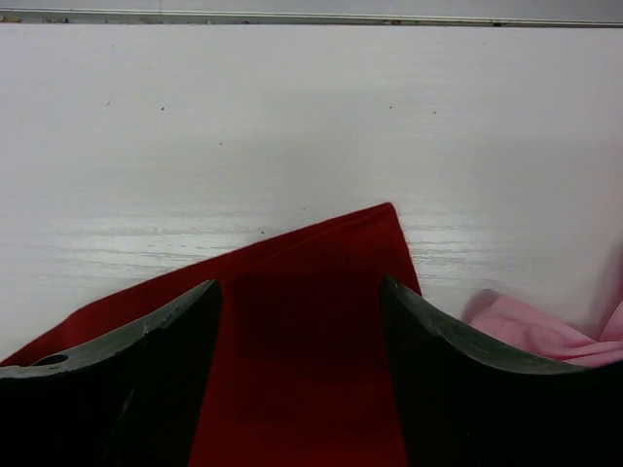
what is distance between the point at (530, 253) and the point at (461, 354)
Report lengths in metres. Around 0.107 metres
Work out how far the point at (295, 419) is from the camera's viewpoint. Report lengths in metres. Around 0.157 metres
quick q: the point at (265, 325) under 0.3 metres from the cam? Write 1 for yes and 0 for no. 1
